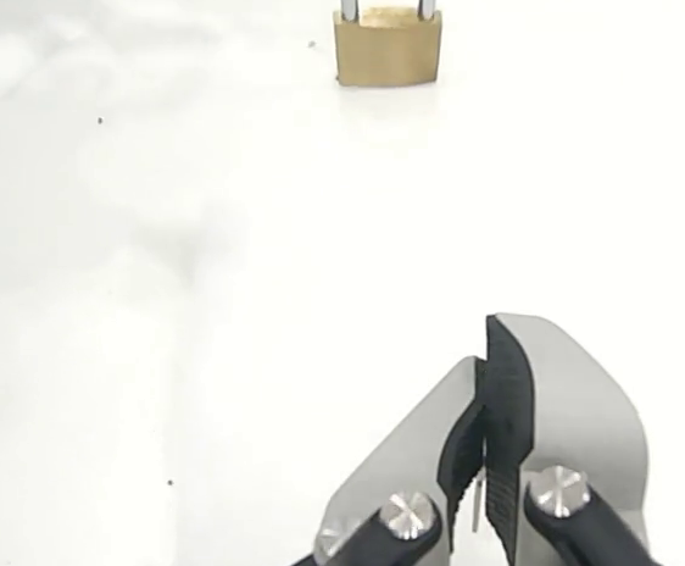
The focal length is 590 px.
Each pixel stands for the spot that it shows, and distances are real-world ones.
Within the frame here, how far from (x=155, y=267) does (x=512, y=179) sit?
14.8 centimetres

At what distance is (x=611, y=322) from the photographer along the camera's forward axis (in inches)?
8.31

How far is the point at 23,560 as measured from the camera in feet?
0.610

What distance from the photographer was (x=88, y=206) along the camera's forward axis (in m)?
0.253

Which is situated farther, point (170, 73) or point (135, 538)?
point (170, 73)

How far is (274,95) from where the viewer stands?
27.6cm

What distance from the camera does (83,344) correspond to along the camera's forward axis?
0.222 m

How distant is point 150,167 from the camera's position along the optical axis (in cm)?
26.0

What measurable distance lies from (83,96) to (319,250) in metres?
0.133

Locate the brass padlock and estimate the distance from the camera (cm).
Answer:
(386, 34), 25.4 cm

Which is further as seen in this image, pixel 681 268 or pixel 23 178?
pixel 23 178

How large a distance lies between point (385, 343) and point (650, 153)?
0.501 feet

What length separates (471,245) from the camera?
0.231m

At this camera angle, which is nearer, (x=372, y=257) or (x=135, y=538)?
(x=135, y=538)

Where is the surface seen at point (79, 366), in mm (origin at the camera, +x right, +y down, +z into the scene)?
(-90, 29, 218)

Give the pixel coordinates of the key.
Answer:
[474,506]

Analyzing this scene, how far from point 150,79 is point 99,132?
0.113 feet

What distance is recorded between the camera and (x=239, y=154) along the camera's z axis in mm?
261

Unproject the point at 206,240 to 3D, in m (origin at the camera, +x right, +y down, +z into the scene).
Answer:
(-0.050, -0.017, 0.240)
